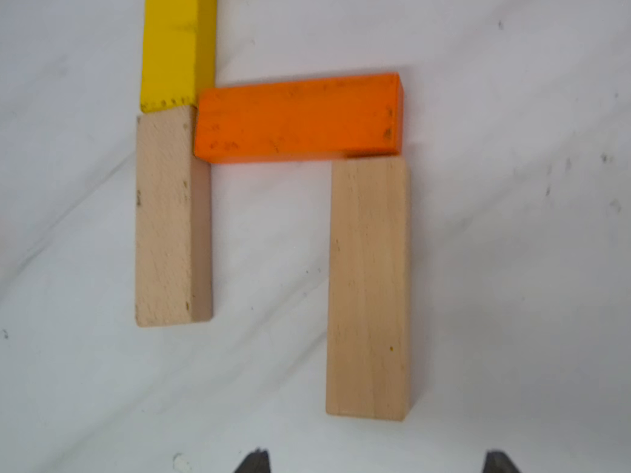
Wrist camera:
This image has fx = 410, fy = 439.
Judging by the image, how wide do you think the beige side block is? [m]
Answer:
0.03m.
